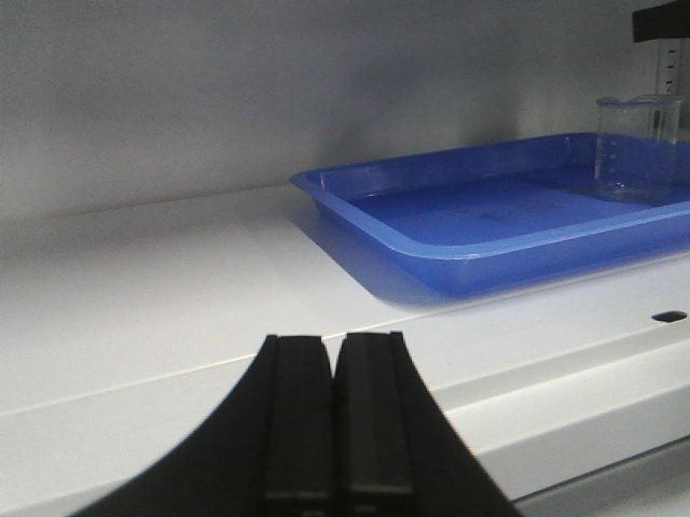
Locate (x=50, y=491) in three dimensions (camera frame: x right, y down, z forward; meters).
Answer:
(-0.092, 0.084, 0.174)

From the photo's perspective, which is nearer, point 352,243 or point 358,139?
point 352,243

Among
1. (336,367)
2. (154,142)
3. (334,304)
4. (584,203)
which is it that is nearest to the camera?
(336,367)

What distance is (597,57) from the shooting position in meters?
0.680

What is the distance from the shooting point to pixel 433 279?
0.272 metres

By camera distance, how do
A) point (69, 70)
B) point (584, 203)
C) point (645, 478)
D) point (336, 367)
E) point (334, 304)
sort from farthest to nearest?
point (69, 70) → point (584, 203) → point (334, 304) → point (645, 478) → point (336, 367)

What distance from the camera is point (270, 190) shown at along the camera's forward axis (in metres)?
0.566

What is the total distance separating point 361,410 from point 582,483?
6.20 inches

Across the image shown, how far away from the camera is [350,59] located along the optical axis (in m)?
0.580

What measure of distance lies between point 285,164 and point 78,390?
39.3cm

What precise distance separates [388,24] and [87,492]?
1.754 feet

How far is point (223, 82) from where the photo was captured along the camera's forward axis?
1.787 ft

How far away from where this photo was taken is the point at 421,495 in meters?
0.067

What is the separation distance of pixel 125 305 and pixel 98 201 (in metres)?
0.269

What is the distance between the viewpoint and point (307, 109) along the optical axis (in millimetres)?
580

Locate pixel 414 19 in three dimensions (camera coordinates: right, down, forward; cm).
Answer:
(9.0, -23.8, 59.1)

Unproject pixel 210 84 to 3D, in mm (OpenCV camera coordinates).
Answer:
(-123, -153, 541)

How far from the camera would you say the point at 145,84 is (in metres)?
0.522

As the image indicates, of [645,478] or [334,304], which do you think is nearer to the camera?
[645,478]

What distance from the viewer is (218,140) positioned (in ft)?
1.835

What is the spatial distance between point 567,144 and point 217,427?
550mm

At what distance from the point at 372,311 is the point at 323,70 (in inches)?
14.69

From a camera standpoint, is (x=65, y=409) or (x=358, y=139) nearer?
(x=65, y=409)
